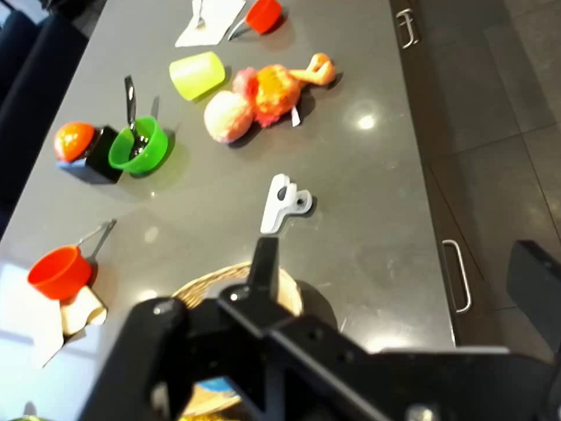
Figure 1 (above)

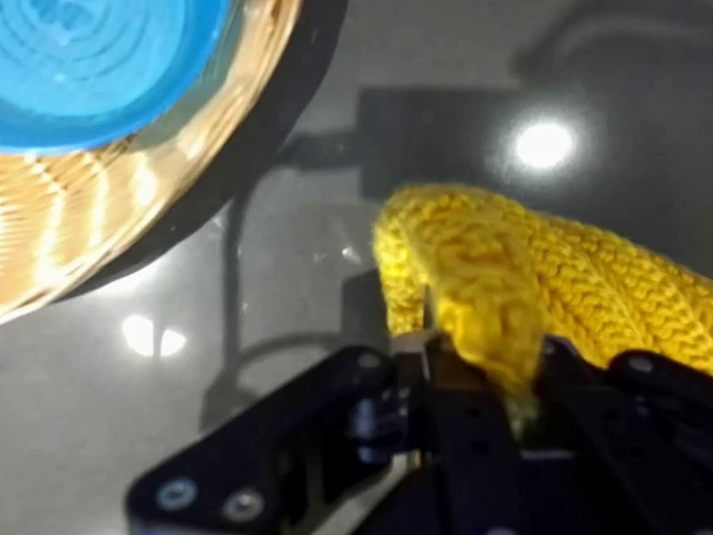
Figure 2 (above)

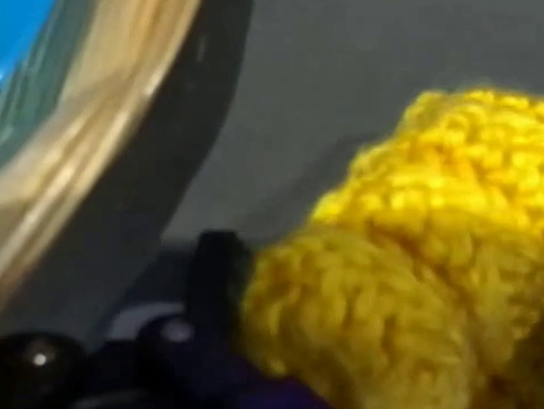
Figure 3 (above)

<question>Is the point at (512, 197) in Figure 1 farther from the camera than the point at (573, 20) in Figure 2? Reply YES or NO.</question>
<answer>YES</answer>
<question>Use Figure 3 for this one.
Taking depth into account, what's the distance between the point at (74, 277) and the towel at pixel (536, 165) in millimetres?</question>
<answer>92mm</answer>
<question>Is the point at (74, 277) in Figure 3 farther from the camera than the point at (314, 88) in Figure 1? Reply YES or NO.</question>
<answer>NO</answer>
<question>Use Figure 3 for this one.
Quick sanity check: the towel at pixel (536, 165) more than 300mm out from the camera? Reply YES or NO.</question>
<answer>NO</answer>
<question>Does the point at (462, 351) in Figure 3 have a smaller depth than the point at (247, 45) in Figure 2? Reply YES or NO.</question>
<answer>YES</answer>
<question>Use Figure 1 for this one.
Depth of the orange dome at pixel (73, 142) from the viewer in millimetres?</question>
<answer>815mm</answer>
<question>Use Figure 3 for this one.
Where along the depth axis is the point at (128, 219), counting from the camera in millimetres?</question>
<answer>166mm</answer>
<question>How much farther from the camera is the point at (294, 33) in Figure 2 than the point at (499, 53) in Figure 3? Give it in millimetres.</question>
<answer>32mm</answer>
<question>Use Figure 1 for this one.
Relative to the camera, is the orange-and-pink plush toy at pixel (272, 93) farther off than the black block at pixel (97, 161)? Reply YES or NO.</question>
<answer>NO</answer>
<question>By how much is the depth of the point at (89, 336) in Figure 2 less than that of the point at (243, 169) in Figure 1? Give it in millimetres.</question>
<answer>462mm</answer>
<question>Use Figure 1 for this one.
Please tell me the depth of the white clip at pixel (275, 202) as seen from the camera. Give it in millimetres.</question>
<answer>594mm</answer>
